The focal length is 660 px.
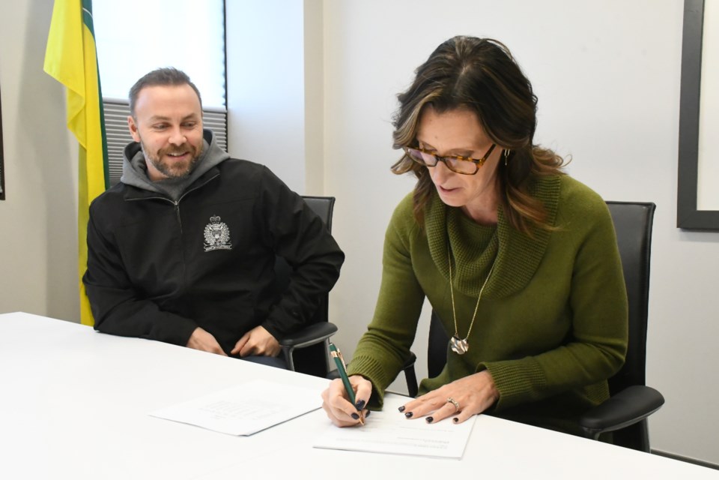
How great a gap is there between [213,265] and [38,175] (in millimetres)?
1138

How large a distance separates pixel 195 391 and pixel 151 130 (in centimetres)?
110

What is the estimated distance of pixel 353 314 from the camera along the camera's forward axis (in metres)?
3.57

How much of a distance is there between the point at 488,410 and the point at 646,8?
6.22ft

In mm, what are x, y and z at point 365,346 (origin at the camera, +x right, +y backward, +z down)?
(14, -1434, 229)

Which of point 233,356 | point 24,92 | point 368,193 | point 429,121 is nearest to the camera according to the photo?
point 429,121

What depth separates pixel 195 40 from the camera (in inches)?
141

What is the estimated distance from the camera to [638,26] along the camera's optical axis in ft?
8.27

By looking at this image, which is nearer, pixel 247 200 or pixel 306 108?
pixel 247 200

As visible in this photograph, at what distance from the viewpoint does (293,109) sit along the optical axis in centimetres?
350

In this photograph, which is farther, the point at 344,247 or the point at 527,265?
the point at 344,247

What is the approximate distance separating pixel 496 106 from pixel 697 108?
146cm

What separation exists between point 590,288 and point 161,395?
887 mm

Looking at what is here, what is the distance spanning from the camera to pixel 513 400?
1249 mm

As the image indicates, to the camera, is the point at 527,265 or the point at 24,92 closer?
the point at 527,265

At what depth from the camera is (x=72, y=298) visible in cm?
287

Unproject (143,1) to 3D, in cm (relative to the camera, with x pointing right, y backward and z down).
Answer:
(-108, -330, -119)

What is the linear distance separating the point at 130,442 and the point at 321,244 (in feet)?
3.81

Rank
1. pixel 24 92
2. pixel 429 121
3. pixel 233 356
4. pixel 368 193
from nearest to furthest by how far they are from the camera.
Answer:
pixel 429 121
pixel 233 356
pixel 24 92
pixel 368 193

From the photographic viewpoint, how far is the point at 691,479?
902 millimetres

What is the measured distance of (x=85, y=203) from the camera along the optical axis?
8.73 ft

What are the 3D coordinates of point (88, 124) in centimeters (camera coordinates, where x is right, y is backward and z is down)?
(-108, -264, -46)

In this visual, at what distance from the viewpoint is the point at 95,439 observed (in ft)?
3.53
